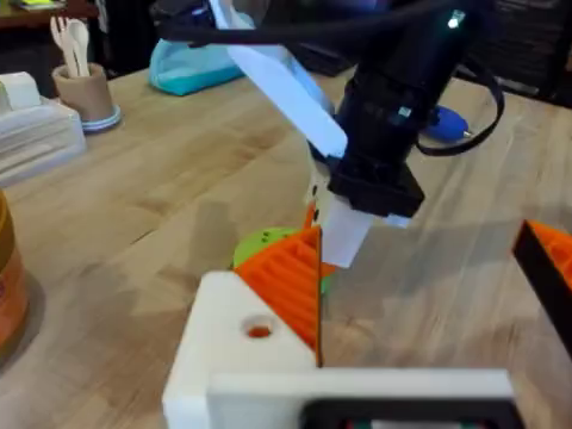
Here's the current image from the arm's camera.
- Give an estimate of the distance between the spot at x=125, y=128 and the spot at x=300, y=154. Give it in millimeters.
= 235
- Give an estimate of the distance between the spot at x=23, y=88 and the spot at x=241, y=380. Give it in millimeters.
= 485
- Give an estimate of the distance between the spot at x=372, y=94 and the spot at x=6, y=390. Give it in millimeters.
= 299
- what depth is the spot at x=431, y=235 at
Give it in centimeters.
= 45.9
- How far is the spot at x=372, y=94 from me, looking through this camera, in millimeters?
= 253
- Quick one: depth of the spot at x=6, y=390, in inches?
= 11.5
